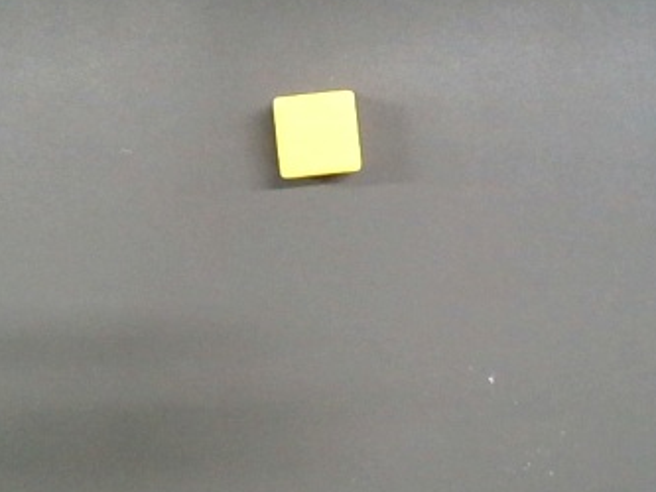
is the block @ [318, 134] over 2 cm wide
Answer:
yes
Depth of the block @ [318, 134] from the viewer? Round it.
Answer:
It's 18 in away.
